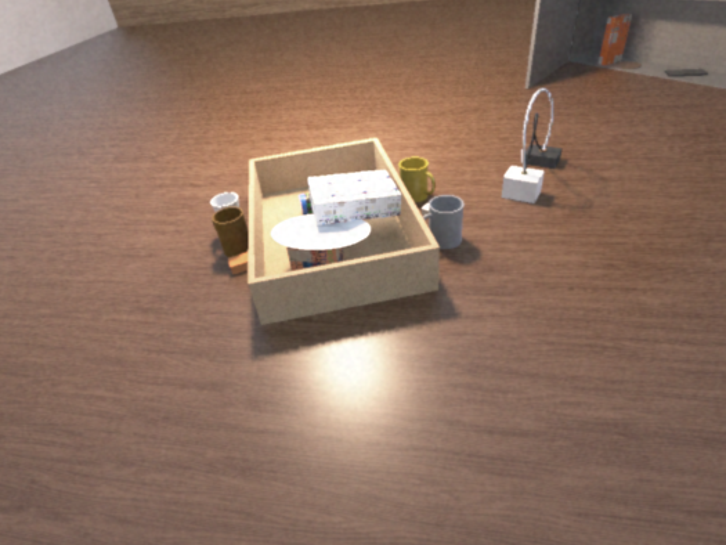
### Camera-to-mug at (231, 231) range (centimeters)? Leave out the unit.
113.4

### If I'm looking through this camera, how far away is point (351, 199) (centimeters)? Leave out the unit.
108.0

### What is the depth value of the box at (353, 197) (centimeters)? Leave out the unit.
109.1

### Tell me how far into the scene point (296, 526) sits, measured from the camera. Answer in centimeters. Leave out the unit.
66.6

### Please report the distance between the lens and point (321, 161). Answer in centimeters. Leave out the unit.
140.7

